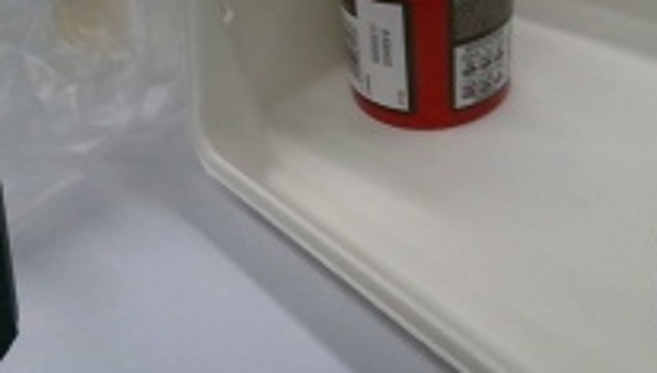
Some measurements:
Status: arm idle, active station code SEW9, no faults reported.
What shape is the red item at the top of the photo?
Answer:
It is a cylinder with a round base.
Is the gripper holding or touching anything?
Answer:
No, nothing in view is being held or touched by a gripper.
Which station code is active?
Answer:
The active station code is SEW9.
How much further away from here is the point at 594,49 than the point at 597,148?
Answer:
Depth difference is 49 mm.
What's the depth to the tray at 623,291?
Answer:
I'd estimate 208 mm.
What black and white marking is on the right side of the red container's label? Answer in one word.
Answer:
Barcode
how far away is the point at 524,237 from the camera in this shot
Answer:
The depth is 229 mm.
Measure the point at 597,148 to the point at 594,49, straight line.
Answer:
Just about 69 mm.
